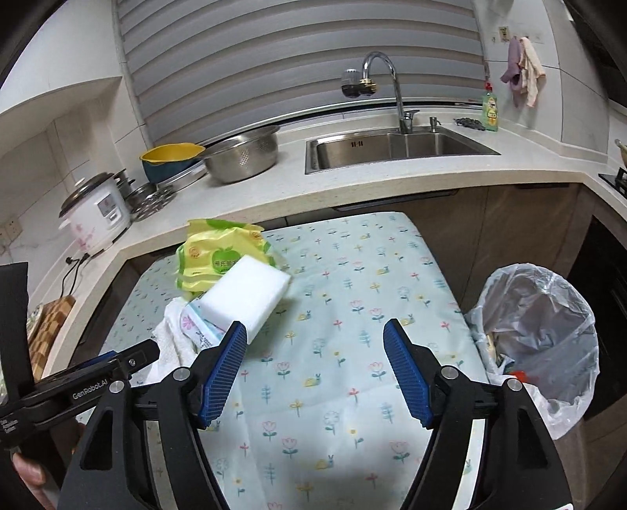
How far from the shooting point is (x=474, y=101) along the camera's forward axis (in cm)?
78.3

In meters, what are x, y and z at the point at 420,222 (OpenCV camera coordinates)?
(0.249, -0.098, 0.533)

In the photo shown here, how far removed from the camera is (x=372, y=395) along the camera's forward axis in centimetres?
22.2

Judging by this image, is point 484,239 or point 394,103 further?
point 394,103

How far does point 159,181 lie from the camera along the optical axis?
761 millimetres

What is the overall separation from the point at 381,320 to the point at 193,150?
1008 mm

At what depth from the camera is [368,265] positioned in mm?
375

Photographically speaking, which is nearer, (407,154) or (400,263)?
(400,263)

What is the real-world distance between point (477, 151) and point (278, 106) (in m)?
0.778

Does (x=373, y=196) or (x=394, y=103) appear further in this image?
(x=394, y=103)

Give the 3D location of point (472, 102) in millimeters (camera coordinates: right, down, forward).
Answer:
(757, -776, 789)

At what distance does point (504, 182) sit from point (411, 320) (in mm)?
466

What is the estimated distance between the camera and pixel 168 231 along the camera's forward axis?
1.691ft

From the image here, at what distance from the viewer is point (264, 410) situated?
232mm

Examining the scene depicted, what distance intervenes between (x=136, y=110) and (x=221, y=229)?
105.9 centimetres

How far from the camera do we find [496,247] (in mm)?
588

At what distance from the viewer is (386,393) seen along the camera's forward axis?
0.721 ft

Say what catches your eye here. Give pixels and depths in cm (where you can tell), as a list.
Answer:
- bin (548,325)
- desk (352,283): 35.3 cm
